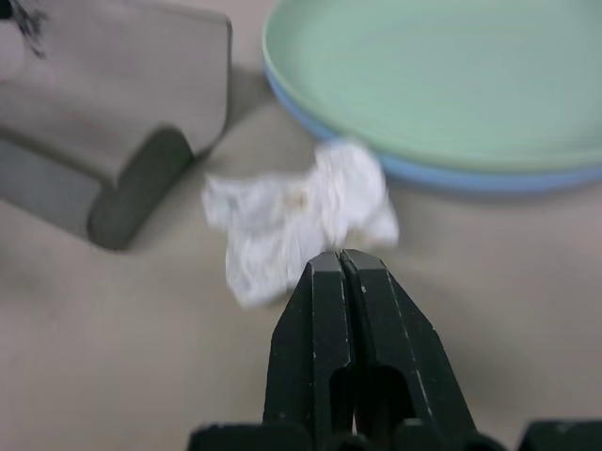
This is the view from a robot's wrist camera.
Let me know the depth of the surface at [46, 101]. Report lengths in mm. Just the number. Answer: 196
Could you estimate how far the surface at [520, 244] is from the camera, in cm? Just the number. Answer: 13.6
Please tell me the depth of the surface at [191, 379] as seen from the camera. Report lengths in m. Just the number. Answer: 0.116
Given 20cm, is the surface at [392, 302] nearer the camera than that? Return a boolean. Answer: True
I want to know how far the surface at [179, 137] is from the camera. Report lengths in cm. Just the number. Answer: 15.0
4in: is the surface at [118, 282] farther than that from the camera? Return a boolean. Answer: True
